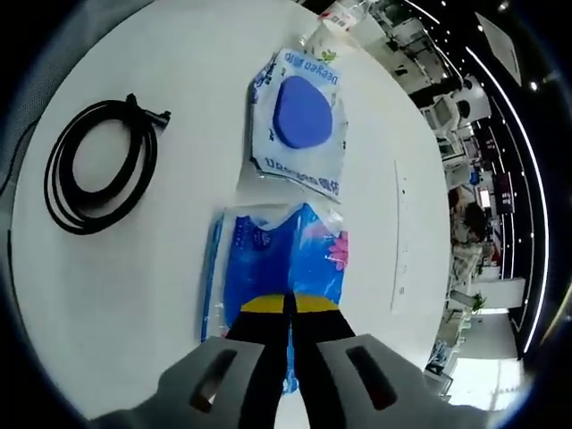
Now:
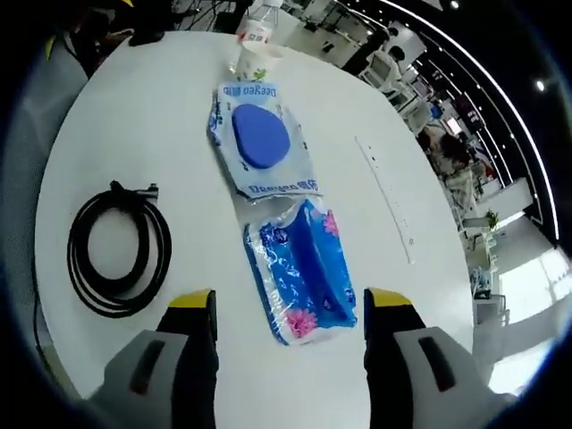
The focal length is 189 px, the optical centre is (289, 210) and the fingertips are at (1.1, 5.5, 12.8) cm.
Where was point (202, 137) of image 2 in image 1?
[242, 88]
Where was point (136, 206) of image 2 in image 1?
[138, 126]
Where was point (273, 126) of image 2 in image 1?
[320, 111]
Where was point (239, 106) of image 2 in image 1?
[293, 76]
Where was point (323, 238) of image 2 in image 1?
[318, 260]
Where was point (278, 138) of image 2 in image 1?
[319, 124]
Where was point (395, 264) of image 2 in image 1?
[377, 307]
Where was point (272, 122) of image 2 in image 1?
[320, 107]
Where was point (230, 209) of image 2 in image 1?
[234, 172]
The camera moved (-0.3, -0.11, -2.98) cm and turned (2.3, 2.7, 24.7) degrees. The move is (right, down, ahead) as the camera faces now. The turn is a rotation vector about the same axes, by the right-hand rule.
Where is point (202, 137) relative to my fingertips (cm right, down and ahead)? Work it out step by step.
In image 1: (242, 88)
Lens distortion: too large to triangulate
Depth ~ 20.6 cm
Right of the camera ~ -10.9 cm
Down from the camera ~ -9.2 cm
Offset = (right, down, depth) - fingertips = (-10.9, -9.2, 20.6) - (1.1, 5.5, 12.8) = (-12.0, -14.7, 7.8) cm
Between the fingers? no
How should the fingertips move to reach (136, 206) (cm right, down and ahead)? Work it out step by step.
In image 1: (138, 126)
Lens distortion: too large to triangulate
Depth ~ 13.0 cm
Right of the camera ~ -13.9 cm
Down from the camera ~ -0.4 cm
Offset = (right, down, depth) - fingertips = (-13.9, -0.4, 13.0) - (1.1, 5.5, 12.8) = (-15.0, -5.9, 0.2) cm
Between the fingers? no
